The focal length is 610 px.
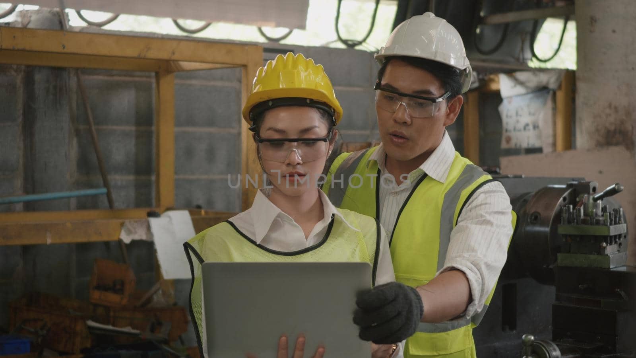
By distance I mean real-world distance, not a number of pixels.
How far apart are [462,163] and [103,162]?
7.43 feet

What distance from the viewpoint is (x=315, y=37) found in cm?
419

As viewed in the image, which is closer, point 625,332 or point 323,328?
point 323,328

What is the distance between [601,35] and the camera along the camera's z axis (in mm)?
3529

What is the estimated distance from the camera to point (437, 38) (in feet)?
5.15

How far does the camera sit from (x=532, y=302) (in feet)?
8.59

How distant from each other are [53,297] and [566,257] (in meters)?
2.39

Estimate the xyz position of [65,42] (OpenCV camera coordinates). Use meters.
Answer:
(-0.92, -0.50, 2.20)

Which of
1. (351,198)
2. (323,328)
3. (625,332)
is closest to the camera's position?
(323,328)

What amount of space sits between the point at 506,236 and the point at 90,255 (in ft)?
8.43

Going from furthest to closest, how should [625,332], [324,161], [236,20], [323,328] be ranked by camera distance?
[236,20]
[625,332]
[324,161]
[323,328]

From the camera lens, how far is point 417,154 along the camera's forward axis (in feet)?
5.30

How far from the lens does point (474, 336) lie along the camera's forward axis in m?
2.47

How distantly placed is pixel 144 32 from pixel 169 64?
746mm

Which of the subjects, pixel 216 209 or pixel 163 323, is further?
pixel 216 209

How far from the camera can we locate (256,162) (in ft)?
5.97

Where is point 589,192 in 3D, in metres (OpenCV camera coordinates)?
(1.03, 0.05, 2.30)

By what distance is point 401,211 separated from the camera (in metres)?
1.61

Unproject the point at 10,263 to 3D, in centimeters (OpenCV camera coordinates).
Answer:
(-160, 44, 315)

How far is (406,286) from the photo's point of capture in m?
1.05

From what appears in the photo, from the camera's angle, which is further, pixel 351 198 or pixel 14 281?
pixel 14 281

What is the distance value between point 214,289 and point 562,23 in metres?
4.92

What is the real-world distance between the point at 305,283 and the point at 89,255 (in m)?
2.60
